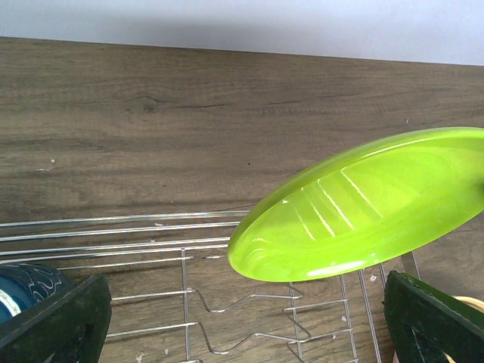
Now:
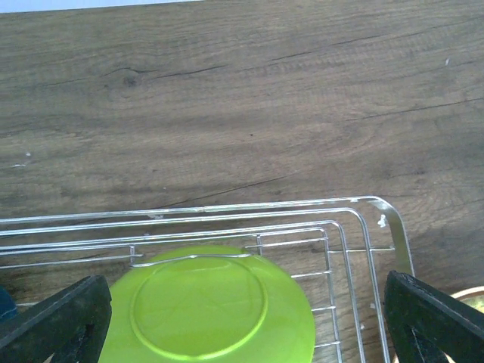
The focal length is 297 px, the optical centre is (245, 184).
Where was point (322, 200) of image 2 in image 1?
hidden
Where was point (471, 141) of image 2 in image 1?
hidden
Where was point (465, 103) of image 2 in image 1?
hidden
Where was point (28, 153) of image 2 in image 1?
[52, 160]
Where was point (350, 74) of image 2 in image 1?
[332, 122]
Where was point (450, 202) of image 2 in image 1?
hidden
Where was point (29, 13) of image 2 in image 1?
[68, 42]
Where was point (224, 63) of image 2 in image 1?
[230, 102]
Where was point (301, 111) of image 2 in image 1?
[291, 148]
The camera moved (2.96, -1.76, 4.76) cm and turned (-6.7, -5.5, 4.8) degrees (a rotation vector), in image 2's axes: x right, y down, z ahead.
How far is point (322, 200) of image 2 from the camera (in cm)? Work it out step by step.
Same point in image 1: hidden, so can't triangulate
Depth ≈ 30.2 cm
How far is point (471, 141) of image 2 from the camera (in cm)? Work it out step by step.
Same point in image 1: hidden, so can't triangulate
Depth ≈ 35.0 cm
